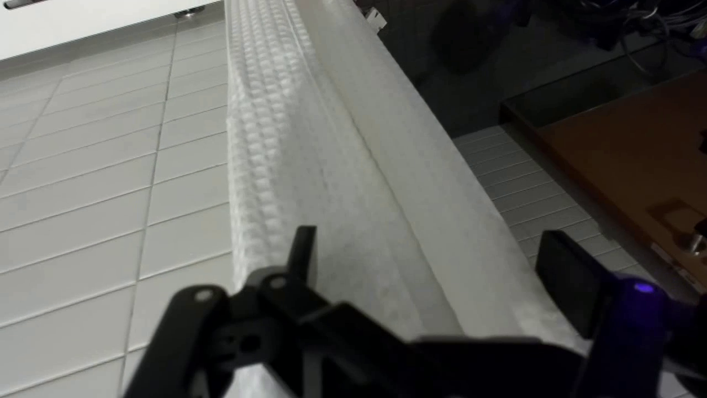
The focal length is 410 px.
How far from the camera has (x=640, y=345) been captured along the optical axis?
0.279 ft

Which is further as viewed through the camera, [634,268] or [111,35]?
[634,268]

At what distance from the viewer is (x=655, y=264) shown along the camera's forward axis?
4.158ft

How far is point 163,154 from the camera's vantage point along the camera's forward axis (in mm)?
571

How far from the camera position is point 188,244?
1.420 ft

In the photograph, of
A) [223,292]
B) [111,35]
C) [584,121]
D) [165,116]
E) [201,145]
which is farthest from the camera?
[584,121]

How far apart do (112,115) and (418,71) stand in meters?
1.309

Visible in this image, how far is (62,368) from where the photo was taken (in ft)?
1.165

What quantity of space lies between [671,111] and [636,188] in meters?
0.509

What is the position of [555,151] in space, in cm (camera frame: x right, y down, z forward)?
(80.5, -19.2, 162.3)

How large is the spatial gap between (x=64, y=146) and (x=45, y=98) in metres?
0.242

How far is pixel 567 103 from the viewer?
1851mm

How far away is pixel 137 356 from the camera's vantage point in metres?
0.350

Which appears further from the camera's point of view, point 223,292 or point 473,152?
point 473,152

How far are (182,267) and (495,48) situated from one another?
5.630ft

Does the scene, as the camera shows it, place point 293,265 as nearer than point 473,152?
Yes

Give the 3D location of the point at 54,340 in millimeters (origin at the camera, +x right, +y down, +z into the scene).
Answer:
(-279, 131, 378)

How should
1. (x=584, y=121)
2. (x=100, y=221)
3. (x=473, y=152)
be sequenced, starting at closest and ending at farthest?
(x=100, y=221), (x=584, y=121), (x=473, y=152)

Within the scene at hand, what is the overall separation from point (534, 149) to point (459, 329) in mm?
1817

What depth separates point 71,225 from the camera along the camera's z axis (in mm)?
495

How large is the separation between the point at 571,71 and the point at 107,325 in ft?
7.036

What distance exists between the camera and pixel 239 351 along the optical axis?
0.364ft

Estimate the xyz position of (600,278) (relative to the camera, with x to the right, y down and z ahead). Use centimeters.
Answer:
(7.5, 2.4, 12.4)
